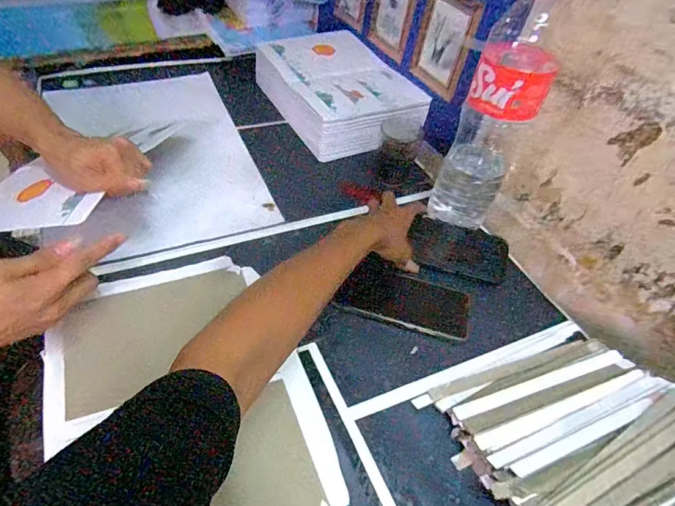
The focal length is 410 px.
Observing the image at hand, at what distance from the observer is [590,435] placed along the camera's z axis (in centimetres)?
39.3

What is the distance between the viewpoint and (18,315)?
0.345 meters

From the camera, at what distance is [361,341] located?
1.603ft

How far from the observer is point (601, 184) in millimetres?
548

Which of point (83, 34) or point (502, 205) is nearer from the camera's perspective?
point (502, 205)

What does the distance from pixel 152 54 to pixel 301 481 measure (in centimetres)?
90.1

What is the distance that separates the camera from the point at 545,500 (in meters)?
0.346

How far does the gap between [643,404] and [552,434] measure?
0.332ft

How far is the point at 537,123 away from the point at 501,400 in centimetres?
38.6

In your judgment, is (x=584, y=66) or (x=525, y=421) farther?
(x=584, y=66)

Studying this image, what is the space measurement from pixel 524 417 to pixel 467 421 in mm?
56

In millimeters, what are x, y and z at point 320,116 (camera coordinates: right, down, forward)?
(-30, -226, 697)

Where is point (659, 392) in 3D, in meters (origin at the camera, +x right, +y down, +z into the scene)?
(0.321, 0.141, 0.429)

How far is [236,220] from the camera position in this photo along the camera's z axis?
24.05 inches

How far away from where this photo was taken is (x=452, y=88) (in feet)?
2.337

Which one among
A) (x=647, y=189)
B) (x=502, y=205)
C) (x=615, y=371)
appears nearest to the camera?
(x=615, y=371)

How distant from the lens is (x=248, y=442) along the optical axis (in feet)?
1.288

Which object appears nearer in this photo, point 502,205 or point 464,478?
point 464,478

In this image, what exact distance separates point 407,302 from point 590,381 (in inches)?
8.31

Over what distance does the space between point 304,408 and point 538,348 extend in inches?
11.36

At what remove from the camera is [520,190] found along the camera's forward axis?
25.55 inches

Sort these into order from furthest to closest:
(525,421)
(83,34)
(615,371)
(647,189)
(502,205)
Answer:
1. (83,34)
2. (502,205)
3. (647,189)
4. (615,371)
5. (525,421)

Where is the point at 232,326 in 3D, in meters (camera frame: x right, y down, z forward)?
(-0.074, 0.051, 0.280)
